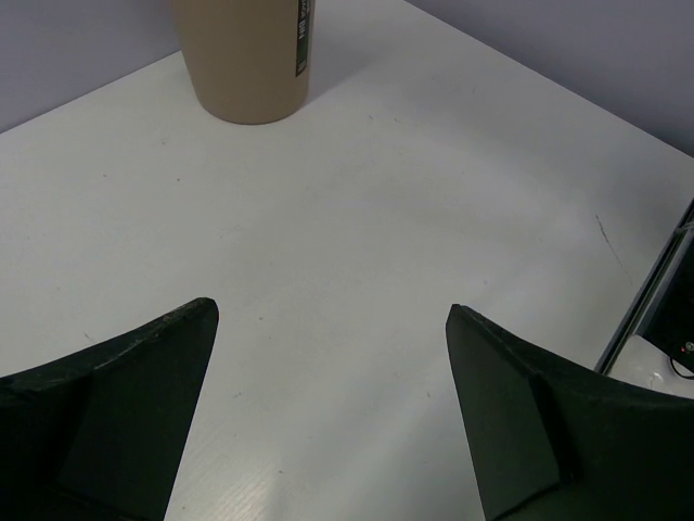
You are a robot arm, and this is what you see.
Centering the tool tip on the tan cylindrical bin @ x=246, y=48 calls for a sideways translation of 4.2 inches to the left.
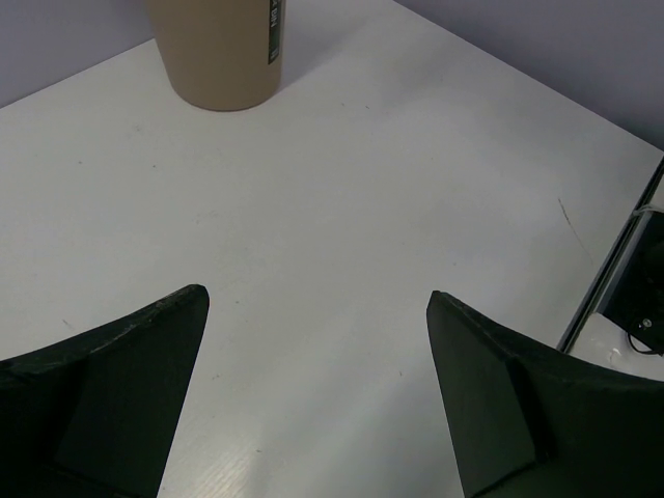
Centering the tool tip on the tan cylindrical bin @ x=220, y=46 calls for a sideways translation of 4.9 inches to the left.
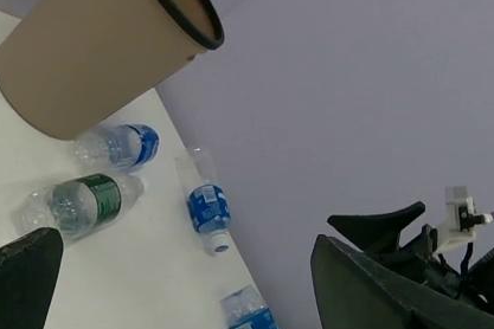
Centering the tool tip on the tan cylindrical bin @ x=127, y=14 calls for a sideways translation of 3.1 inches to the left.
